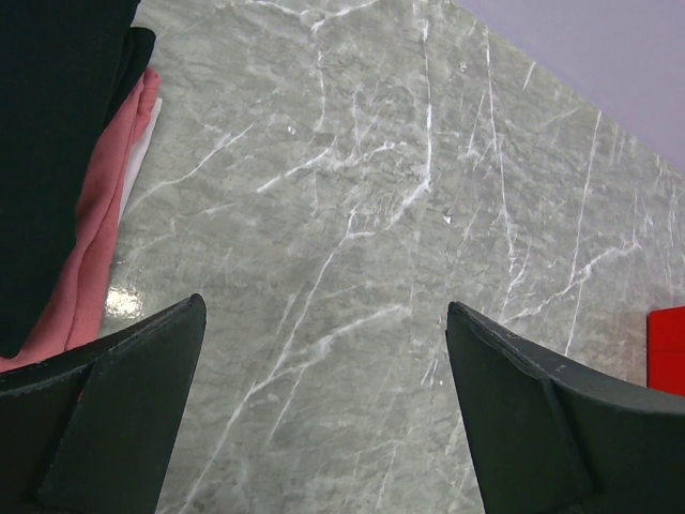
pixel of the black shirt ... x=54, y=129
point x=615, y=233 distance from lens (mm) ... 573
